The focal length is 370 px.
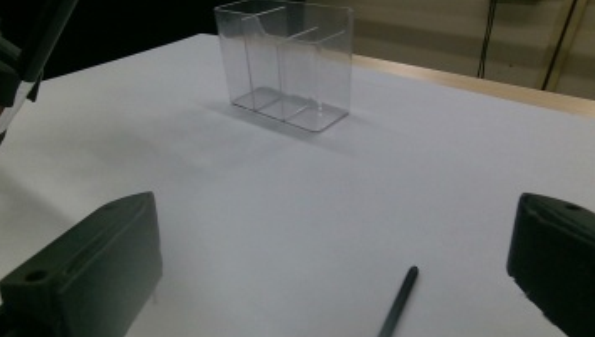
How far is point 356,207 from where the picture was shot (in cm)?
25.4

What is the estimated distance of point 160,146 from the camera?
13.42 inches

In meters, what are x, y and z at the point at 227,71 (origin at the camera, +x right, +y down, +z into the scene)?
(-0.074, -0.102, 0.388)

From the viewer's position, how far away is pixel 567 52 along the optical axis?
1.21 metres

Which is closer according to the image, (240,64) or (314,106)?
(314,106)

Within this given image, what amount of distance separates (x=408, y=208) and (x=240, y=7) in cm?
26.8

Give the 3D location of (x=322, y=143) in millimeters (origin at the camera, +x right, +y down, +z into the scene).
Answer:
(23, -22, 329)

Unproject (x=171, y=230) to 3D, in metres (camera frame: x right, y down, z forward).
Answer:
(-0.085, 0.042, 0.246)

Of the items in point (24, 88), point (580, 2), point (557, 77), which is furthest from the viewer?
point (557, 77)

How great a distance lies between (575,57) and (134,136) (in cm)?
142.1

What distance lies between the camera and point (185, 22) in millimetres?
967

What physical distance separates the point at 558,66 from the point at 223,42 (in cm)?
132.8

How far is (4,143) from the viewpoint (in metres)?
0.36

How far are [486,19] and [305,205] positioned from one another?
135.0cm

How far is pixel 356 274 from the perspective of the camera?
0.21 meters

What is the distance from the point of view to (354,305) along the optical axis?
189mm

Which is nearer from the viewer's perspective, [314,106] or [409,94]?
[314,106]

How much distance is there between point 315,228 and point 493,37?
1374 millimetres

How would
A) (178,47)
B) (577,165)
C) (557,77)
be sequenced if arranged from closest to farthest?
1. (577,165)
2. (178,47)
3. (557,77)

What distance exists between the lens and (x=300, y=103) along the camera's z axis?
33.6 centimetres

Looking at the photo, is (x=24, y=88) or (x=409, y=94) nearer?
(x=24, y=88)

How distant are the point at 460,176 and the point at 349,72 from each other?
14.1cm

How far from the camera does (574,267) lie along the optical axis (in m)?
0.07
